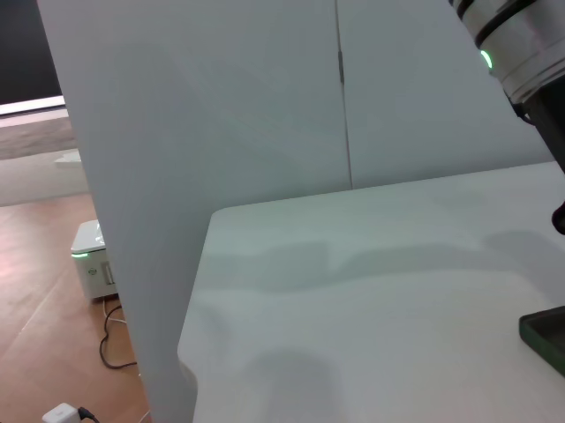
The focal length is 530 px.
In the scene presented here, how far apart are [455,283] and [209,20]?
0.458 metres

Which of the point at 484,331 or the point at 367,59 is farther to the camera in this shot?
the point at 367,59

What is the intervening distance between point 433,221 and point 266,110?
0.281 m

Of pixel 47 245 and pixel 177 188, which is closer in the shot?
pixel 177 188

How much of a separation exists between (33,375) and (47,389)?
0.106 metres

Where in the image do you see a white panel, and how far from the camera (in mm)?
[177, 177], 790 mm

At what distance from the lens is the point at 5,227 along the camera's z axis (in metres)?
3.031

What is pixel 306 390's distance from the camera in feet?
1.294

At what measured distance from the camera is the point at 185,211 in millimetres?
812

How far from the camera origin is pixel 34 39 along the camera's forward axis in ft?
11.064

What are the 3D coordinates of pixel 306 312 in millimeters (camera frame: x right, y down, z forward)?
(17, 92, 495)

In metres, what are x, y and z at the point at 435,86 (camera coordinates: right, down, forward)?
(0.212, -0.182, 0.775)

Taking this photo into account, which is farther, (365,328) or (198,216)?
(198,216)

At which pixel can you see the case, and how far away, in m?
(546, 339), 0.403 m

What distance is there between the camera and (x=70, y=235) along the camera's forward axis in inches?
111.10

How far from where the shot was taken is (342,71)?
2.453 ft

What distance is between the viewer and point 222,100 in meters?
0.749

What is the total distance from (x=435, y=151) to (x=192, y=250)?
0.406 meters

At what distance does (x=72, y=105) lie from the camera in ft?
2.422
